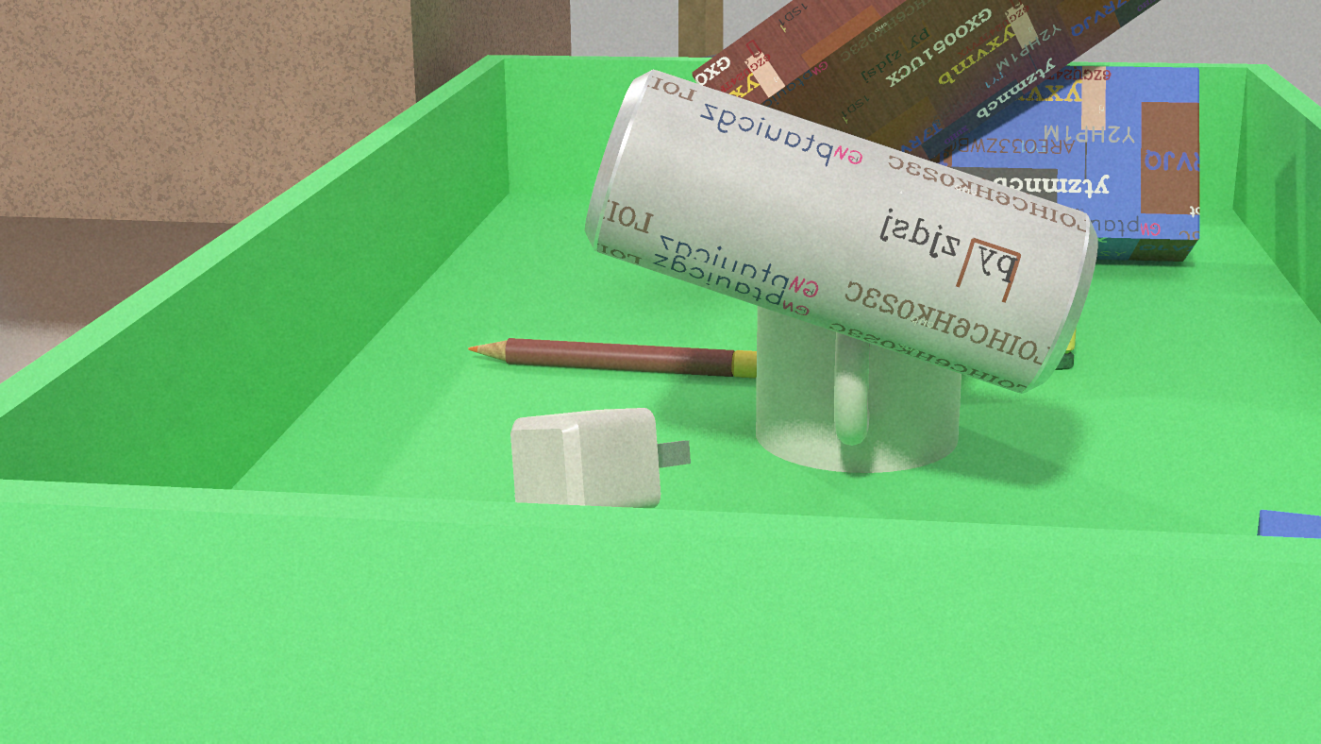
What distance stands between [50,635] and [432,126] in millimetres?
441

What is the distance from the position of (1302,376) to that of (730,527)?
0.375 m

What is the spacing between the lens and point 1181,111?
0.764 meters

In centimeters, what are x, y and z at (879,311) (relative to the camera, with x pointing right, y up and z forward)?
(5.9, 1.6, 46.4)

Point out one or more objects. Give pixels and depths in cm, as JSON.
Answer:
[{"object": "can", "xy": [842, 232], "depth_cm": 45.6}]

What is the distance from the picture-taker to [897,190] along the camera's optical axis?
18.09 inches

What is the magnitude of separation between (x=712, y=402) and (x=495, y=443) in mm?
83

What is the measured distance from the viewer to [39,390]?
0.417m

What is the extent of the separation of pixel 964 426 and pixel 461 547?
288mm

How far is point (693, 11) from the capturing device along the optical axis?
4033 millimetres

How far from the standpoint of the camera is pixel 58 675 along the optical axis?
364mm

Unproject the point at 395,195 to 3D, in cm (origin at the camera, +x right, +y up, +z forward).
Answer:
(-11.0, 7.3, 71.5)

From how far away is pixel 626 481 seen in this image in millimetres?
437

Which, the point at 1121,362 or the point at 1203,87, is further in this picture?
the point at 1203,87

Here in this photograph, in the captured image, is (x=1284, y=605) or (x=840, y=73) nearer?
(x=1284, y=605)

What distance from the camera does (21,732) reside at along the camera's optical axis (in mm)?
370

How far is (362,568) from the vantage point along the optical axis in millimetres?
346

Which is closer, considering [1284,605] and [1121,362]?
[1284,605]
